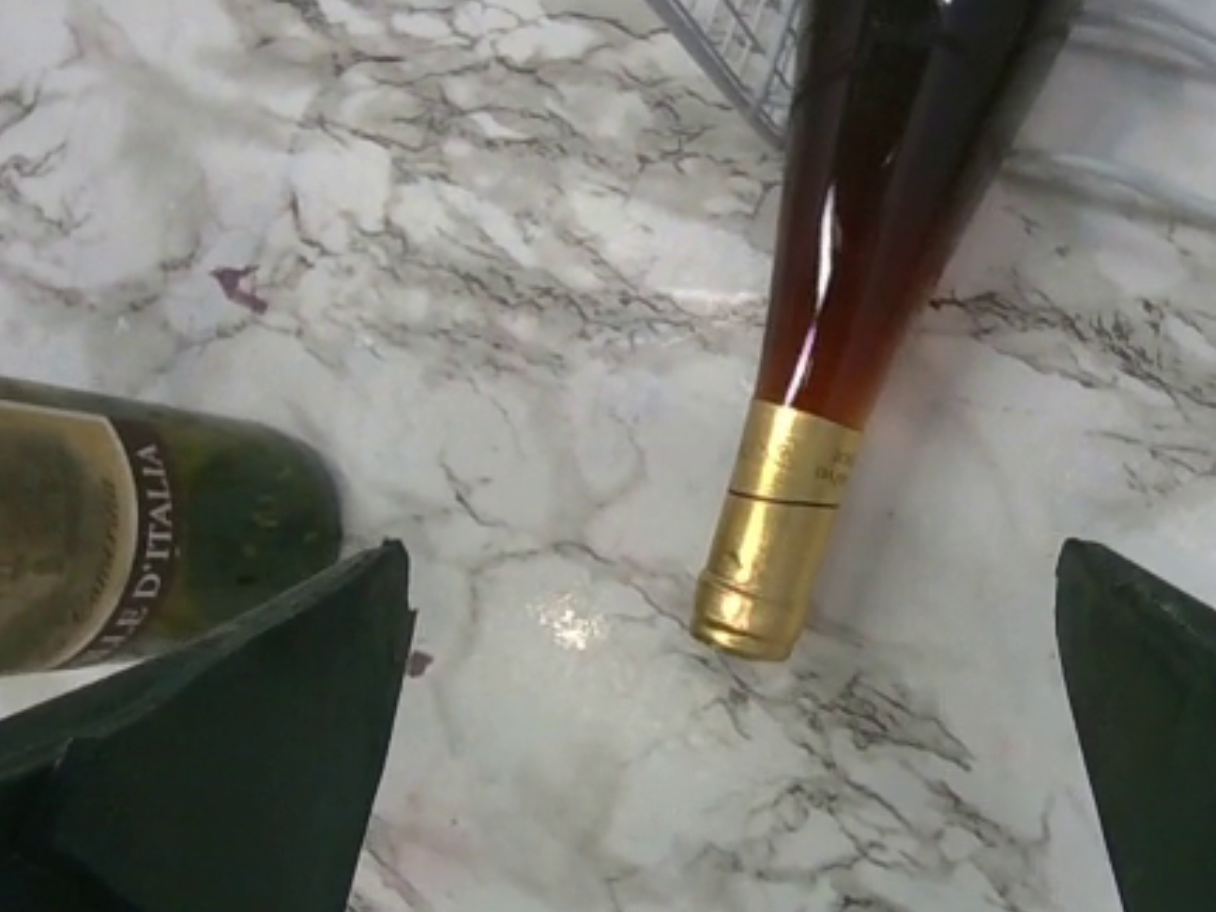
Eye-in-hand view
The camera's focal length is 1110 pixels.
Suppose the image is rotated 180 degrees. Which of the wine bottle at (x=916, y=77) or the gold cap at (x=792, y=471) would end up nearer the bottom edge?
the wine bottle
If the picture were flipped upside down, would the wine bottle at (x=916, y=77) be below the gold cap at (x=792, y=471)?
yes
